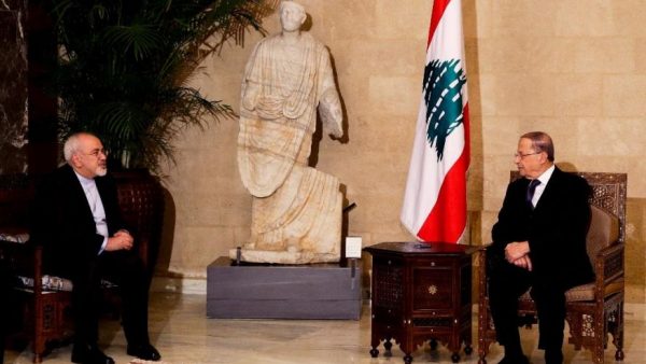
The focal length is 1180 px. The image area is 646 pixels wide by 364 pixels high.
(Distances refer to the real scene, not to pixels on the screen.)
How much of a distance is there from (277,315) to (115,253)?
5.34 feet

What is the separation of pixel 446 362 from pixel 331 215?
193 centimetres

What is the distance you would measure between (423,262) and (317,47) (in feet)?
7.85

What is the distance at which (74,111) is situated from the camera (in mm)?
8773

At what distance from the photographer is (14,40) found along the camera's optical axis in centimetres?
866

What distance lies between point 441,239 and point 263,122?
1534mm

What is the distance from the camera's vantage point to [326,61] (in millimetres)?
8555

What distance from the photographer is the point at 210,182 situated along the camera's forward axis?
9391mm

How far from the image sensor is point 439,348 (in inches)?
285

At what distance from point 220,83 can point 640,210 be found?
334cm

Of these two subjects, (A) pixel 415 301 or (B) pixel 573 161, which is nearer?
(A) pixel 415 301

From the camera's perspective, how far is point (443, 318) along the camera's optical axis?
6758 millimetres

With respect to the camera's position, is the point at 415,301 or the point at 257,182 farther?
the point at 257,182

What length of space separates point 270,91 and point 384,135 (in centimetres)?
107

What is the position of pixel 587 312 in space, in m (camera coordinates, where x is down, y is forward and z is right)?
(0.72, 6.53, 1.46)

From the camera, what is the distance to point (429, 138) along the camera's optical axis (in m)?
8.16

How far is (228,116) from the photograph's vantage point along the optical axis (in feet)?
30.5

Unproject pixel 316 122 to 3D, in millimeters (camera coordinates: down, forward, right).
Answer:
(-444, 8797, -52)

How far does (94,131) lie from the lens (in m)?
8.43

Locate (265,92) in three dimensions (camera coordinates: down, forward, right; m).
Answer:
(-0.64, 8.48, -0.41)
